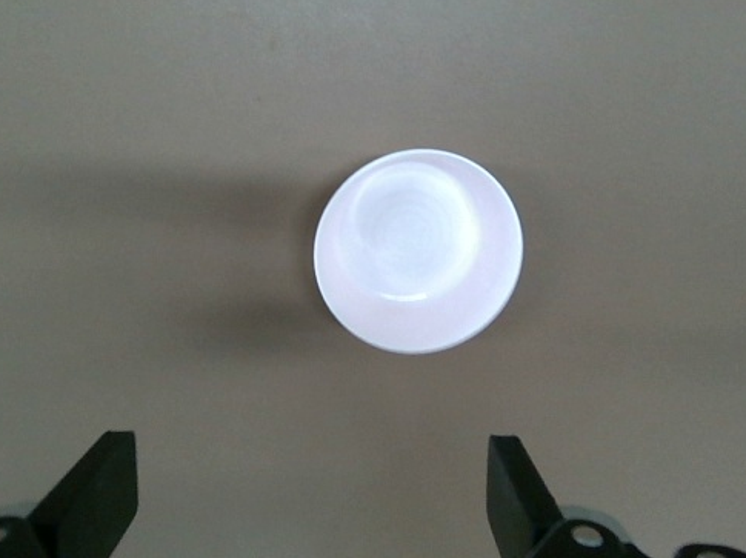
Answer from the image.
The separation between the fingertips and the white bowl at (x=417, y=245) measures 226 millimetres.
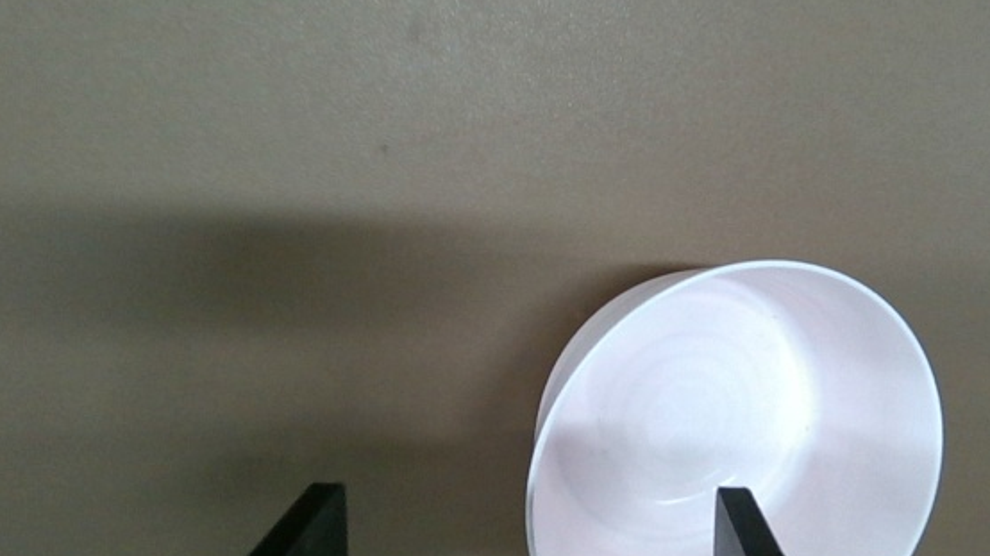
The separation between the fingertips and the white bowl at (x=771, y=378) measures 89 millimetres.
